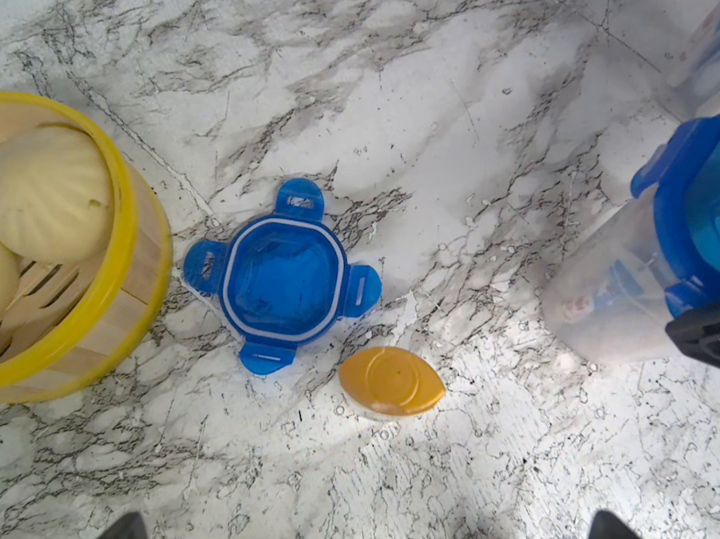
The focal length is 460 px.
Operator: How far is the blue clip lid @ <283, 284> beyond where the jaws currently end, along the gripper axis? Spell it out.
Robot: twenty centimetres
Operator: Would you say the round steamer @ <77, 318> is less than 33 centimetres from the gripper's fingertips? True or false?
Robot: true
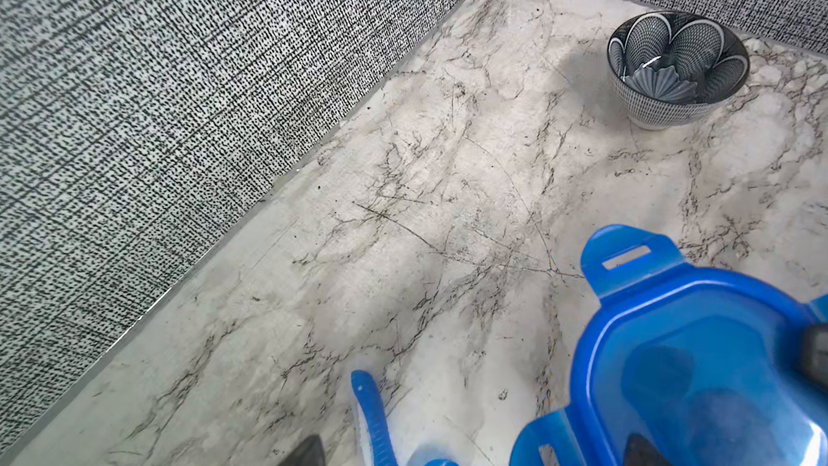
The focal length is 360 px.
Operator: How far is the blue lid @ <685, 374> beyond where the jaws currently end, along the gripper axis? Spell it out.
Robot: four centimetres
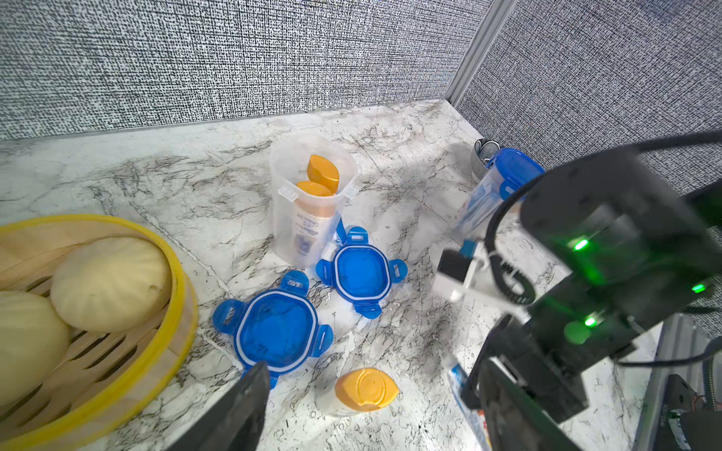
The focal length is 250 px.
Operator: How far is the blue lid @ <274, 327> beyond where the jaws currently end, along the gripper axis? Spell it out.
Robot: fourteen centimetres
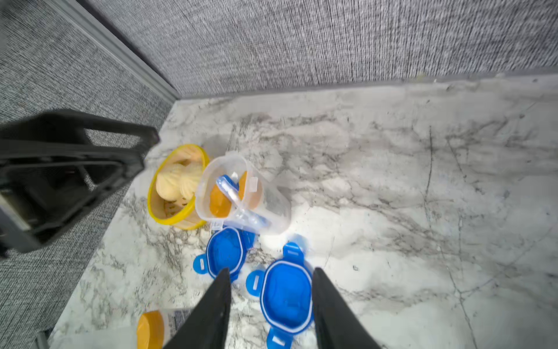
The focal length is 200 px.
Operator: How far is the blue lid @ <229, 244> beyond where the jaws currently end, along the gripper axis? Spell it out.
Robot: twenty centimetres
